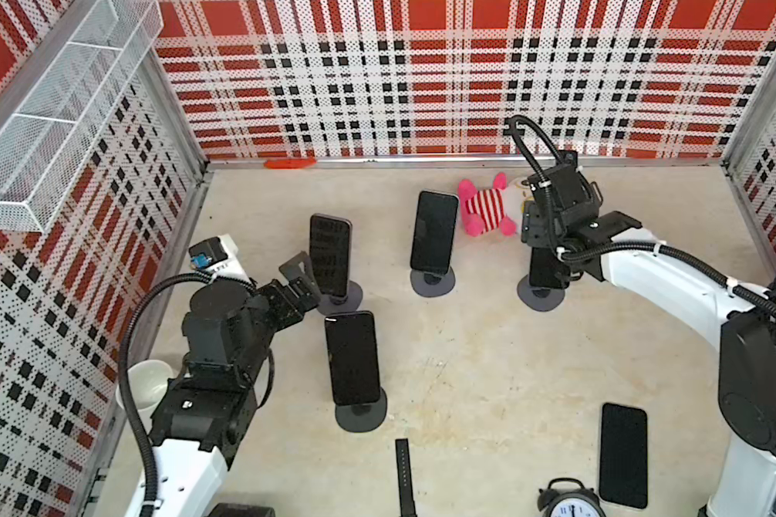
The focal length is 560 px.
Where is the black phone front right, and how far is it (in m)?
(622, 479), 0.817 m
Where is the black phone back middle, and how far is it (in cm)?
(431, 247), 96.4 cm
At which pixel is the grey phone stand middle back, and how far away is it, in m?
(425, 283), 1.038 m
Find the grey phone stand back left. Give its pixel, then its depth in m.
(352, 303), 1.013 m
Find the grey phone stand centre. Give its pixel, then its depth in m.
(541, 299), 1.018 m
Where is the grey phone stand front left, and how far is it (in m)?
(351, 416), 0.883 m
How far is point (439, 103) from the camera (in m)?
1.178
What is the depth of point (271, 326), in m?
0.676
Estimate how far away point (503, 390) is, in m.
0.909
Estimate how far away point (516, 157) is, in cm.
129.0
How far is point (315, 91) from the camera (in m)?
1.149
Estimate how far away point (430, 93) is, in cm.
116.5
